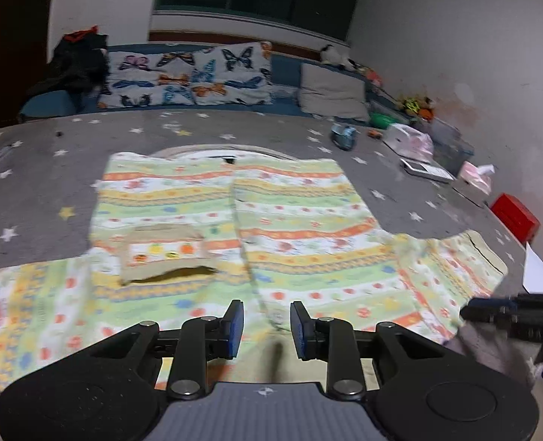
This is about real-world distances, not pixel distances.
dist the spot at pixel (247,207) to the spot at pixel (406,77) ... 248.9 centimeters.
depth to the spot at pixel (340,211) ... 35.2 centimeters.
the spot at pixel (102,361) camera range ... 5.9 centimeters.
